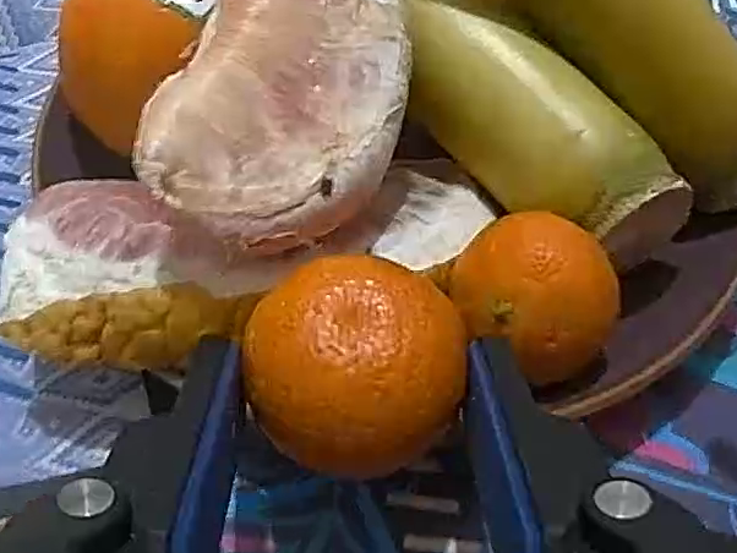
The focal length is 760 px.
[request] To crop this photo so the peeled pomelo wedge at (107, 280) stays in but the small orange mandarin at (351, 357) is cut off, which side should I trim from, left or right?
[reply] right
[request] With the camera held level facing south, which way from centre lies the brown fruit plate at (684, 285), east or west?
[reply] west
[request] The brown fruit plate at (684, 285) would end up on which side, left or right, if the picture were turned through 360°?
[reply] right
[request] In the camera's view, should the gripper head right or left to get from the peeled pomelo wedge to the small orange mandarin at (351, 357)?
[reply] right
